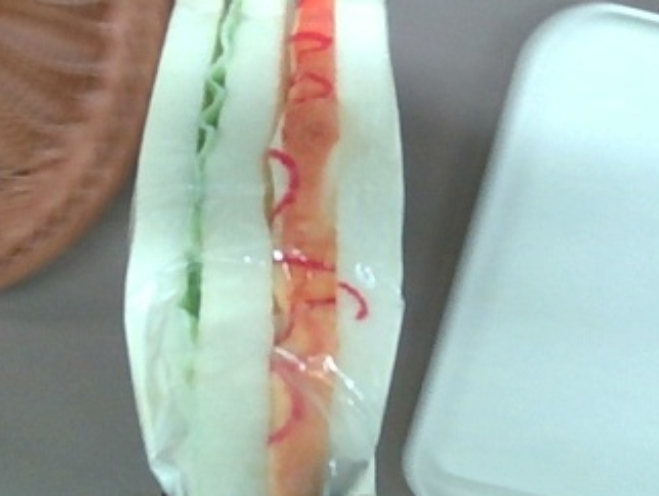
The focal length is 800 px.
Prompt: Give the pixel coordinates of a sandwich.
Response: (x=269, y=279)

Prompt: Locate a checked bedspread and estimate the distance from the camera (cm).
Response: The camera can't see the checked bedspread from here.

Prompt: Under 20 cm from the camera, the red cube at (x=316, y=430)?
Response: I can't see the red cube here.

